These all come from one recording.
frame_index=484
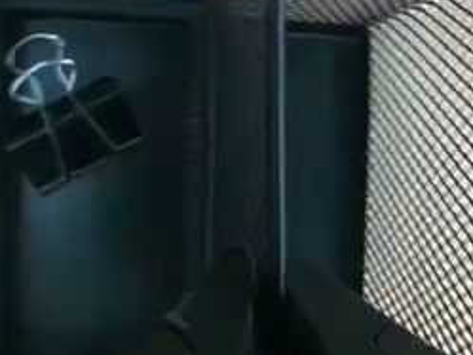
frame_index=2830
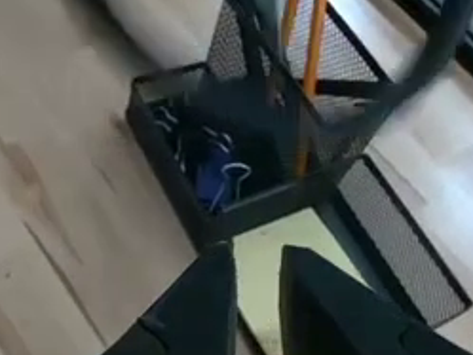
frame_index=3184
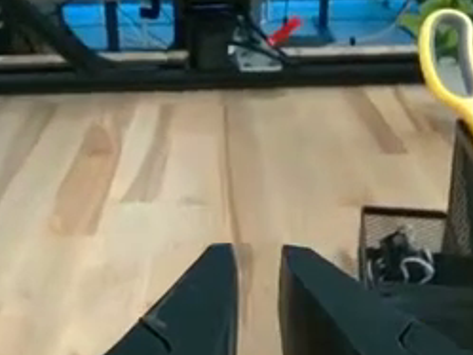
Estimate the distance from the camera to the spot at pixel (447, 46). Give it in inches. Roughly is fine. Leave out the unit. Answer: 14
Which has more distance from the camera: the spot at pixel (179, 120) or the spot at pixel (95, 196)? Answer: spot at pixel (179, 120)
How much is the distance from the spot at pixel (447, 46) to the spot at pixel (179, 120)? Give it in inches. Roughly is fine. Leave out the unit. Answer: 13
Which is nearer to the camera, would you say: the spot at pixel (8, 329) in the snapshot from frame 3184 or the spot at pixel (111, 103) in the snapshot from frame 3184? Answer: spot at pixel (8, 329) in the snapshot from frame 3184
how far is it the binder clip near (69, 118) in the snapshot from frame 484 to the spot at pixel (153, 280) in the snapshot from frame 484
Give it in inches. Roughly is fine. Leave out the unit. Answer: 2
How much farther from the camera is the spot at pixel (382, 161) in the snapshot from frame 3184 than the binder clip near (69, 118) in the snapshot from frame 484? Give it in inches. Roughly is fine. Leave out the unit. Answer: 15
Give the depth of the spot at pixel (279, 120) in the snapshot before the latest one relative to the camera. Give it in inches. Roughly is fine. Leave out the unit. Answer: 14
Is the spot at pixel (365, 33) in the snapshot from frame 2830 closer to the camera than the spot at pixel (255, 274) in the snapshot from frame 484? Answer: no
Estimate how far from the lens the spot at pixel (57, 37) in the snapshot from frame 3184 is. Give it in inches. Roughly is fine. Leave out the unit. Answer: 28
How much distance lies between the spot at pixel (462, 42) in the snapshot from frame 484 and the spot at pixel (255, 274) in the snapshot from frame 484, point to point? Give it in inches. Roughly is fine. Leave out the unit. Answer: 3
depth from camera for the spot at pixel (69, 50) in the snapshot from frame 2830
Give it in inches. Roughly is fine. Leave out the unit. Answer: 16
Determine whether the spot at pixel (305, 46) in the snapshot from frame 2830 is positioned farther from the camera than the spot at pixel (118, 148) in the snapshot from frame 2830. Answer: no
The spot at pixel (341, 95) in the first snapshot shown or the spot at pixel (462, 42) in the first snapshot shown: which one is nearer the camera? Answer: spot at pixel (462, 42) in the first snapshot shown
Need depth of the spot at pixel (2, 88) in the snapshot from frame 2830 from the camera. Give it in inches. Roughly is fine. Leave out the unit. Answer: 15
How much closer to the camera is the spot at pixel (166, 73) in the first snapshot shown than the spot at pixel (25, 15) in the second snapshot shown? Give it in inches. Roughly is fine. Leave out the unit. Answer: 10
